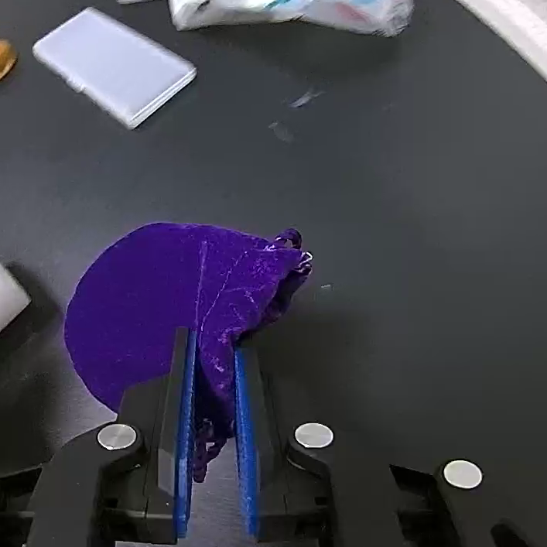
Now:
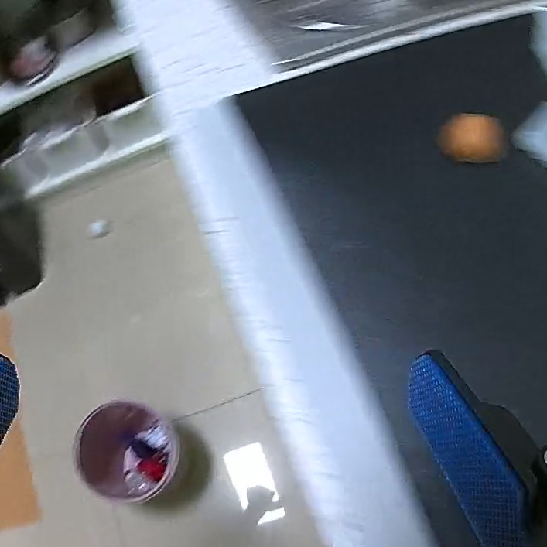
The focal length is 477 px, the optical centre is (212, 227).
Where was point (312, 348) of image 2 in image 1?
out of view
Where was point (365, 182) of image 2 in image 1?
out of view
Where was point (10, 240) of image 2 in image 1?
out of view
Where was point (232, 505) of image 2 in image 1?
hidden
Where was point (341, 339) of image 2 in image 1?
out of view
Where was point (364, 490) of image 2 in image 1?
out of view
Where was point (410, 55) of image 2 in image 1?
out of view
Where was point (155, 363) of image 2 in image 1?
out of view
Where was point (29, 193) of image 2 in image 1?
out of view
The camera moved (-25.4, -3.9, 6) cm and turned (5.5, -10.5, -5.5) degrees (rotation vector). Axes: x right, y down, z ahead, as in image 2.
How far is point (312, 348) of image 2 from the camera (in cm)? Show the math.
In image 1: out of view, so can't triangulate
Depth ~ 22.7 cm
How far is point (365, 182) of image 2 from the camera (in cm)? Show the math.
In image 1: out of view, so can't triangulate
Depth ~ 27.1 cm
